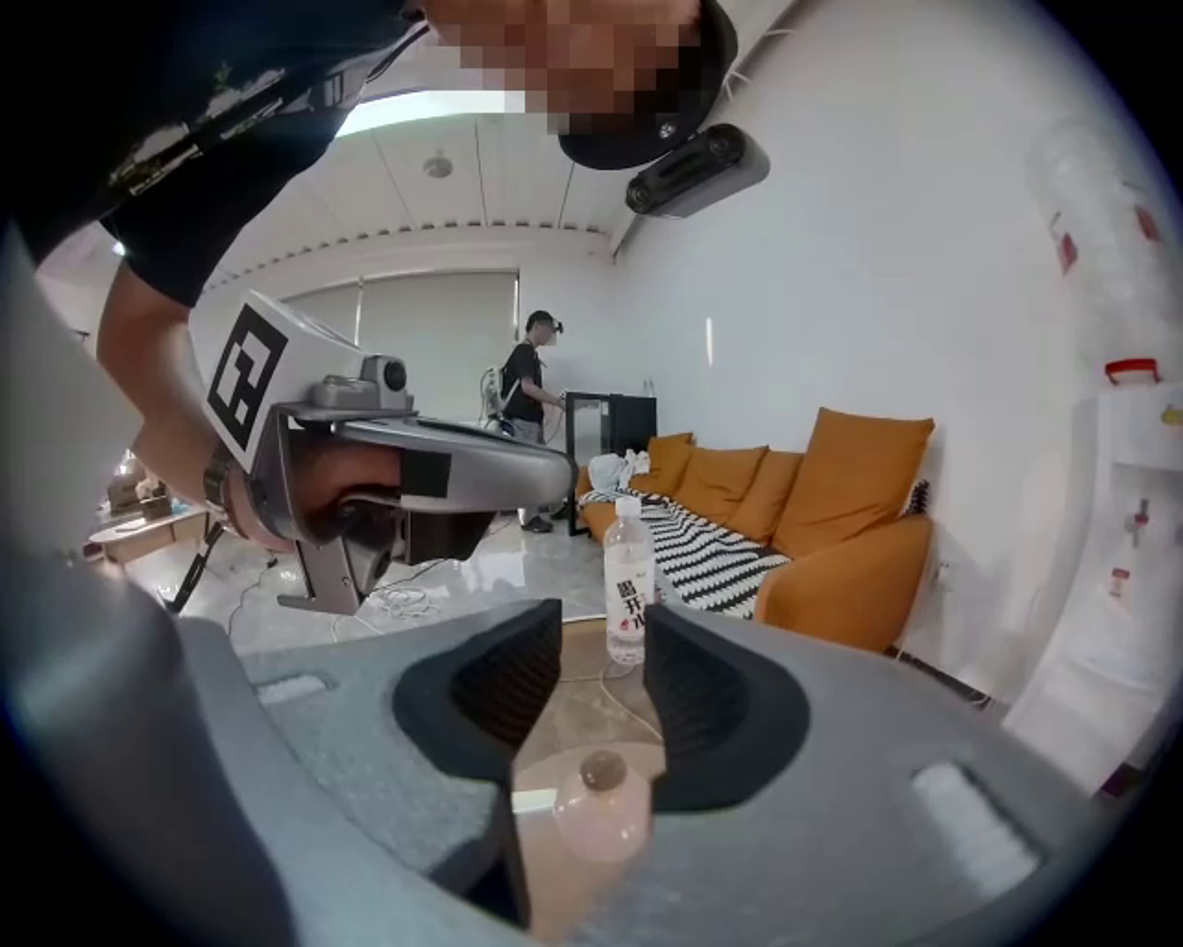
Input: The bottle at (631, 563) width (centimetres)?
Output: about 6.0 cm
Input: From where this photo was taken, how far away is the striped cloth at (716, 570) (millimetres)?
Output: about 728 mm
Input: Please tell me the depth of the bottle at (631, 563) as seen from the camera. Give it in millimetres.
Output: about 322 mm
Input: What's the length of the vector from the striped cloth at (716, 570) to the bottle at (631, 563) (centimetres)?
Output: about 53.8 cm
